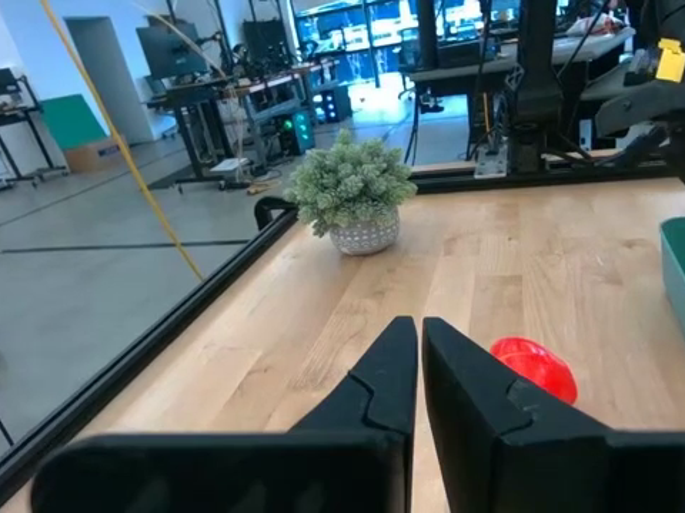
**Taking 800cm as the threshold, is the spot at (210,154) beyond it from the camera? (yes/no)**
No.

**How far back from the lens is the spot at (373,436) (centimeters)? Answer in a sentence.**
The depth of the spot at (373,436) is 3.7cm.

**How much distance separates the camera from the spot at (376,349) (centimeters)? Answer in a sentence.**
The spot at (376,349) appears at a camera distance of 8.6cm.

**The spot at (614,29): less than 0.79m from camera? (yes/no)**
No.

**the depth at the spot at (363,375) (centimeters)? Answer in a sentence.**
Along the camera's viewing axis, the spot at (363,375) is 7.5cm out.

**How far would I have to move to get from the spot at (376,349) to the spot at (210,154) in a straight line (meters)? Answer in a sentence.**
As the crow flies, the spot at (376,349) to the spot at (210,154) is 5.024m.

